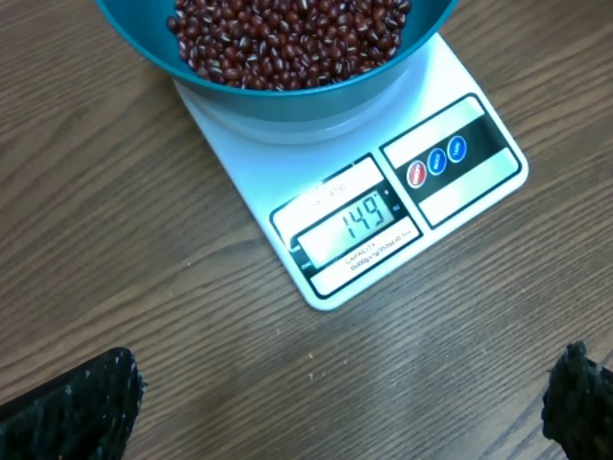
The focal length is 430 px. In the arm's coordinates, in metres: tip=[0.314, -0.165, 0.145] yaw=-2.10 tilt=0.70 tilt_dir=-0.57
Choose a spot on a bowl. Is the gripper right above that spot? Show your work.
Bowl: at (283, 99)
Spot straight below the gripper: (341, 347)
Gap right in the image ≈ -0.026 m
Gap up in the image ≈ 0.097 m
Image right, in the arm's axes = (cos(yaw), sin(yaw)) = (cos(-2.10), sin(-2.10)) = (-0.505, -0.863)
Image up, in the arm's axes = (-sin(yaw), cos(yaw)) = (0.863, -0.505)
Move = gap right · image right + gap up · image up = -0.026 · (-0.505, -0.863) + 0.097 · (0.863, -0.505) = (0.097, -0.027) m
Target = tip + move = (0.314, -0.165) + (0.097, -0.027) = (0.411, -0.192) m
Length of the move = √(0.097² + (-0.027)²) = 0.101 m
Lined up (within 0.02 m)? 0.101 ≥ 0.02, so no
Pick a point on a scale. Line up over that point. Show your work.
Scale: at (457, 180)
Spot straight below the gripper: (341, 347)
Gap right in the image ≈ 0.065 m
Gap up in the image ≈ 0.093 m
Image right, in the arm's axes = (cos(yaw), sin(yaw)) = (cos(-2.10), sin(-2.10)) = (-0.505, -0.863)
Image up, in the arm's axes = (-sin(yaw), cos(yaw)) = (0.863, -0.505)
Move = gap right · image right + gap up · image up = 0.065 · (-0.505, -0.863) + 0.093 · (0.863, -0.505) = (0.047, -0.103) m
Target = tip + move = (0.314, -0.165) + (0.047, -0.103) = (0.361, -0.268) m
Length of the move = √(0.047² + (-0.103)²) = 0.113 m
Lined up before moving (within 0.02 m)? 0.113 ≥ 0.02, so no
